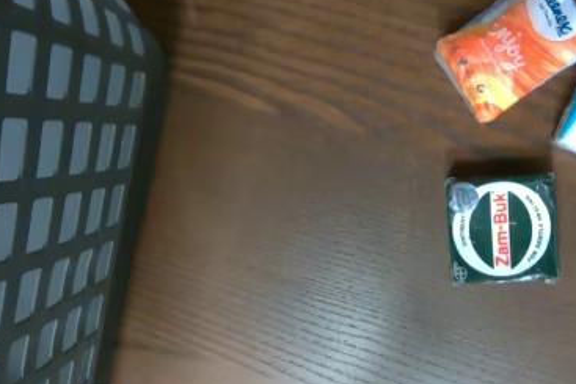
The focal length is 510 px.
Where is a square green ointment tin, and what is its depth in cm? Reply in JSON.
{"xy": [501, 209], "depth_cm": 29.4}
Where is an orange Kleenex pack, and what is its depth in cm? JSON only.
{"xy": [529, 38], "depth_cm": 26.9}
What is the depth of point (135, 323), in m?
0.373
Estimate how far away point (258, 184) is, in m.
0.342
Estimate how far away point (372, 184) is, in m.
0.329
